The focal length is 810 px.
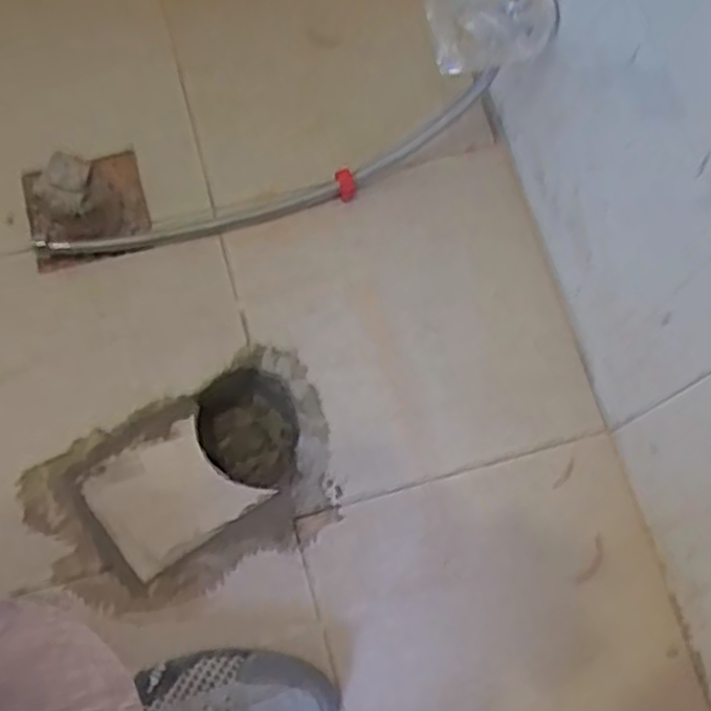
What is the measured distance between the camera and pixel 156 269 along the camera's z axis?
0.745 metres

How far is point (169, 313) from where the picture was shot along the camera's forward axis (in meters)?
0.727

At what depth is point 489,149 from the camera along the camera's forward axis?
779 millimetres

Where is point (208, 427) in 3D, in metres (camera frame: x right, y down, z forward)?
(-0.139, 0.069, 0.767)

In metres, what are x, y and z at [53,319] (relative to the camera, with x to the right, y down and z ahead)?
(-0.262, -0.031, 0.712)

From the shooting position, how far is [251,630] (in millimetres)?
634

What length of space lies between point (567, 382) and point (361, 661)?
0.965 feet

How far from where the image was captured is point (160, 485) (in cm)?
68.6

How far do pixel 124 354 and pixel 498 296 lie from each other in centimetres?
33.8

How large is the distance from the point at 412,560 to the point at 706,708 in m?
0.261

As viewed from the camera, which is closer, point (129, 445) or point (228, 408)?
point (129, 445)

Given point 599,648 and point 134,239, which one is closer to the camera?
point 599,648

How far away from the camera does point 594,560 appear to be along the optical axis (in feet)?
2.190

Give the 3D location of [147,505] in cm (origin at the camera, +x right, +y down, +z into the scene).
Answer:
(-17.6, 12.7, 68.3)

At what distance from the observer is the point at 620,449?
2.270ft

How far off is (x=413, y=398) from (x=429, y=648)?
20.9cm

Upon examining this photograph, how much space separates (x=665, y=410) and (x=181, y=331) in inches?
16.19

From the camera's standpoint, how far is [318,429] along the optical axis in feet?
2.277

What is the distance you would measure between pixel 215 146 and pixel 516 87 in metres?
0.296

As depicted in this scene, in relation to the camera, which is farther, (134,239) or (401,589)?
(134,239)

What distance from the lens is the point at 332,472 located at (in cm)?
68.9
